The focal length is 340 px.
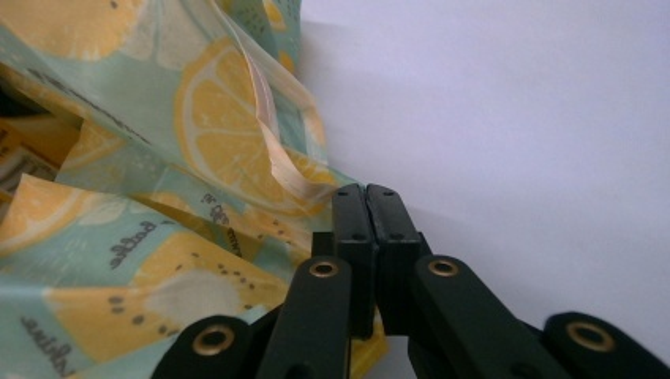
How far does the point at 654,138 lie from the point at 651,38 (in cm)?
6.1

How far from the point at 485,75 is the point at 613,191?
3.01 inches

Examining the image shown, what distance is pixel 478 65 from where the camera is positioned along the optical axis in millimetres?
172

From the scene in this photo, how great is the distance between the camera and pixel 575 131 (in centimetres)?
14.3

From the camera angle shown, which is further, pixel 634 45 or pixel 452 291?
pixel 634 45

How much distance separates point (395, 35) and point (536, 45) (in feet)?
0.238

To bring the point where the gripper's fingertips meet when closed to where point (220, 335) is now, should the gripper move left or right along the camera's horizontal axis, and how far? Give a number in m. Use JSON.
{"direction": "left", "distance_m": 0.028}

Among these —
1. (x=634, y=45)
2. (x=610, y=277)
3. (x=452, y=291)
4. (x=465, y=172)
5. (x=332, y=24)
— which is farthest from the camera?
(x=332, y=24)

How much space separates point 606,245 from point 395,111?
0.098 meters

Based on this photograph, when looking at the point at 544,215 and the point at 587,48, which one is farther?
the point at 587,48

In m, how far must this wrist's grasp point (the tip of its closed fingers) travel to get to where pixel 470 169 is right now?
0.057

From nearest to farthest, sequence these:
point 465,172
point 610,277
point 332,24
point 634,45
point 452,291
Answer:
point 452,291 → point 610,277 → point 465,172 → point 634,45 → point 332,24

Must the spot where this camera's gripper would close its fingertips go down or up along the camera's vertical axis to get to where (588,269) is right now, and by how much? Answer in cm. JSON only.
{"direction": "down", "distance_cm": 2.0}

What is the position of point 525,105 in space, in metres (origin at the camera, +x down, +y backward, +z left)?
(-0.038, -0.154, -0.086)

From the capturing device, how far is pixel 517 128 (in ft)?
0.487

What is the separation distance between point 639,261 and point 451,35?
0.137m

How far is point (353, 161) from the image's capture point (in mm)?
153

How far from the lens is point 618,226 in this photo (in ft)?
0.393

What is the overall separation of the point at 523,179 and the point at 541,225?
0.79 inches

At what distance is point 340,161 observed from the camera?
0.154m

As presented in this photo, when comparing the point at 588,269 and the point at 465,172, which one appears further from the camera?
the point at 465,172

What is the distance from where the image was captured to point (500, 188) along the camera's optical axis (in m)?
0.135

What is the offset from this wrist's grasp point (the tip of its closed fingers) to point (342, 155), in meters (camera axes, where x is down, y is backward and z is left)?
(-0.022, -0.044, 0.005)

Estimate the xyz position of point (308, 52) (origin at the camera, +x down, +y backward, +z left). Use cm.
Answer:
(-7.9, -20.0, 1.5)

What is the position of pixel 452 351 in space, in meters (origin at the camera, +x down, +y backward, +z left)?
(0.025, -0.052, -0.018)

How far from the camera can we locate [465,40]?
18.4 centimetres

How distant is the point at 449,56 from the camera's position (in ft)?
0.588
